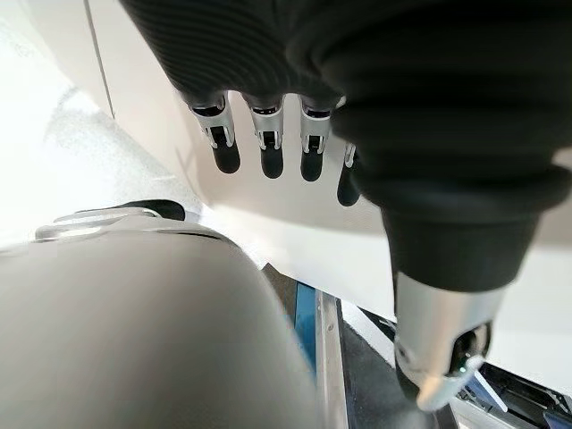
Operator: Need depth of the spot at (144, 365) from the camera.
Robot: about 10.9 centimetres
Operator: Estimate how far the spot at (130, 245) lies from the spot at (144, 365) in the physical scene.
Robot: about 9.9 centimetres
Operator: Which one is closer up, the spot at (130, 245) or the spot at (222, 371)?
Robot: the spot at (222, 371)
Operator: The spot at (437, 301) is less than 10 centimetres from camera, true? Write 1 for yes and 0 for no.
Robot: 1
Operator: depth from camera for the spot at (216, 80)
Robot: about 9.0 centimetres
